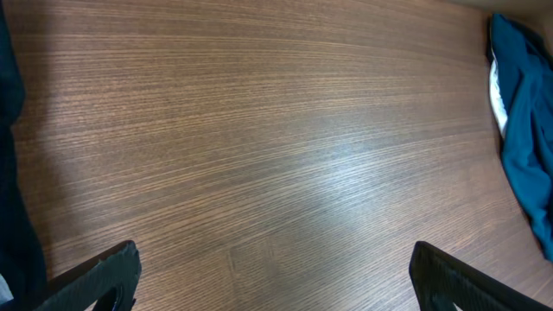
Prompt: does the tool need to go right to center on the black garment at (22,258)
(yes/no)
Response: no

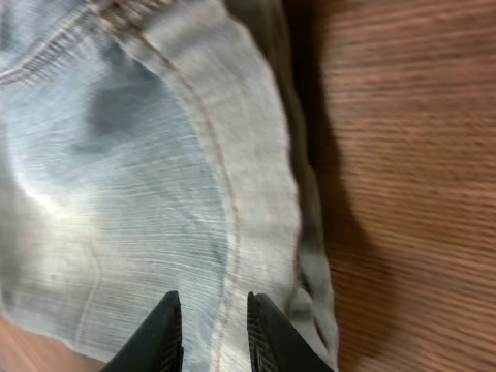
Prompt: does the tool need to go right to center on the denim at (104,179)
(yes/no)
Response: no

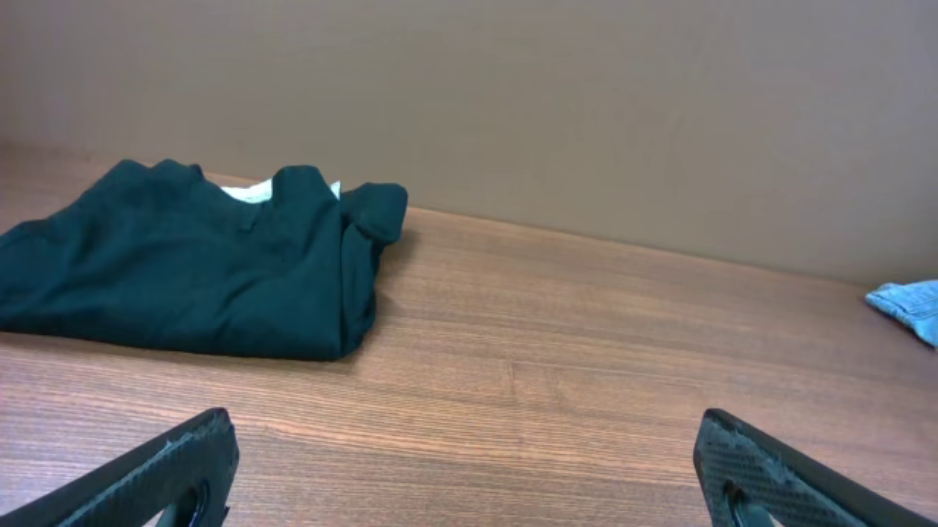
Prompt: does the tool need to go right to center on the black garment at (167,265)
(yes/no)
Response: no

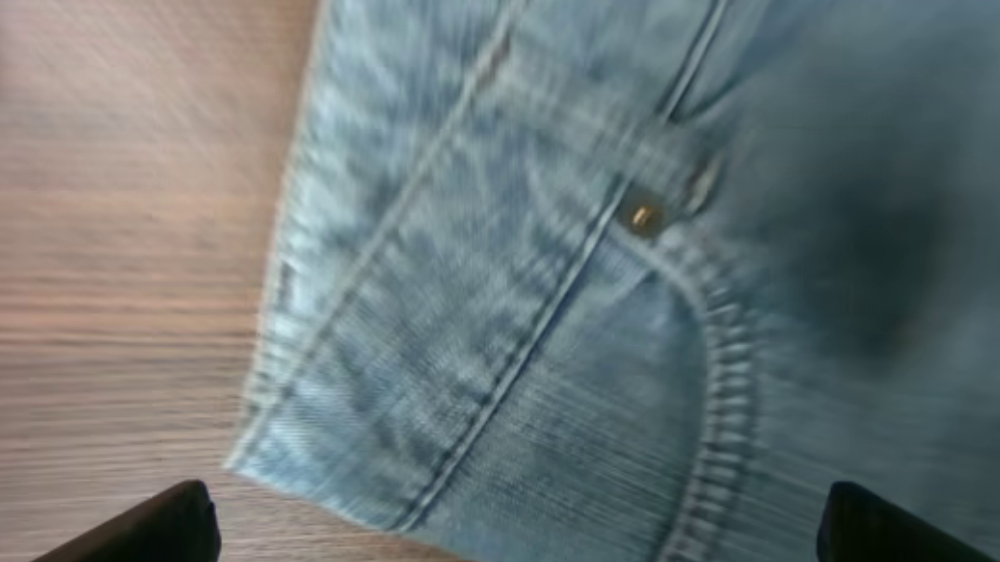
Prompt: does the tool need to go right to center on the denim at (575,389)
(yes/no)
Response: yes

